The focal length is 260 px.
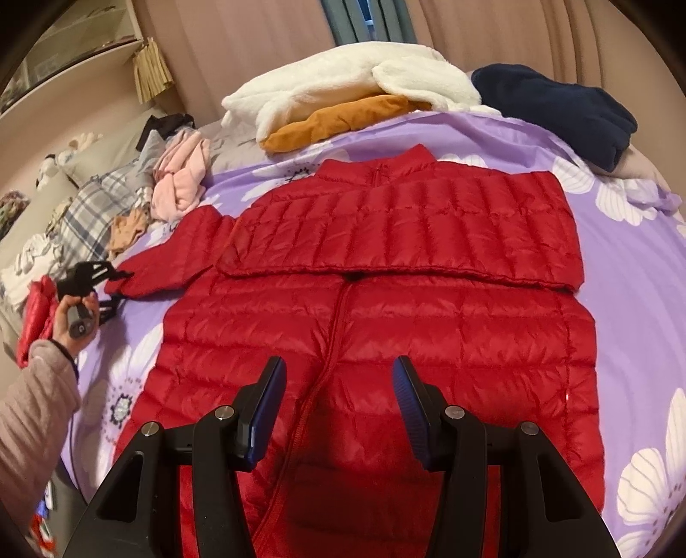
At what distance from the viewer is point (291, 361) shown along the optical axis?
0.574 ft

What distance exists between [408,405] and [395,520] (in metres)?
0.075

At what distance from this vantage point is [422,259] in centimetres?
20.4

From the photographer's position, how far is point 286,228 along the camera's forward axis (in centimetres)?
31.1

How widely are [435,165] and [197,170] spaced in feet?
1.897

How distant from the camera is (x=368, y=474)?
0.118 m

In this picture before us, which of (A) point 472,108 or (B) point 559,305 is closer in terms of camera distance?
(B) point 559,305

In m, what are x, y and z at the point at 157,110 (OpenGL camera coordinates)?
(-1.107, 1.107, -1.011)

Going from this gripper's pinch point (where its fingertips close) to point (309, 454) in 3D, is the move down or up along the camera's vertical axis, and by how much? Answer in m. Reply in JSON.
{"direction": "down", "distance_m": 0.053}

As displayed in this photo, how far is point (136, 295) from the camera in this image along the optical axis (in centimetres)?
33.5

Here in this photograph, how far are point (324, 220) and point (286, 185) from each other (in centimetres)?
13.7

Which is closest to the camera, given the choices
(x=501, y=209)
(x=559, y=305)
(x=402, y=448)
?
(x=402, y=448)

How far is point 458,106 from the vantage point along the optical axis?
0.336m

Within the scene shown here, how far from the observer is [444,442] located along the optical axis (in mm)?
66

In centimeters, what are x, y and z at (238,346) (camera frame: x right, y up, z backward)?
(-8.3, -4.2, -20.2)

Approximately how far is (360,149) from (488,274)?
1.126 ft

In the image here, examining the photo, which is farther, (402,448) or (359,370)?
(359,370)

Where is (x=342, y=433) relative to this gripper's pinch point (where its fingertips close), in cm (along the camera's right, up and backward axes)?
(0.0, -4.2, -0.7)

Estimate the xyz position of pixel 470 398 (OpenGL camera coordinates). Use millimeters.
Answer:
(73, -59, -130)

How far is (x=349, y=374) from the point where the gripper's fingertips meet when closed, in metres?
0.033

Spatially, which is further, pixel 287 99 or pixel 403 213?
pixel 287 99

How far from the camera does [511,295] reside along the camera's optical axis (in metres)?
0.165

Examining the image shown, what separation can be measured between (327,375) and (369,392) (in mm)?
30

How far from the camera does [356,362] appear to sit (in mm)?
166

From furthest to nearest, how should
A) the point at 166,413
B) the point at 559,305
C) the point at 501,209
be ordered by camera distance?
the point at 501,209
the point at 166,413
the point at 559,305

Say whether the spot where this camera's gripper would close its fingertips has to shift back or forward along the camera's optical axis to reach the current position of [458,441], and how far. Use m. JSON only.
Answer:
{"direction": "back", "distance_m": 0.068}

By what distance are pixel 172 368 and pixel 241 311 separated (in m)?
0.092
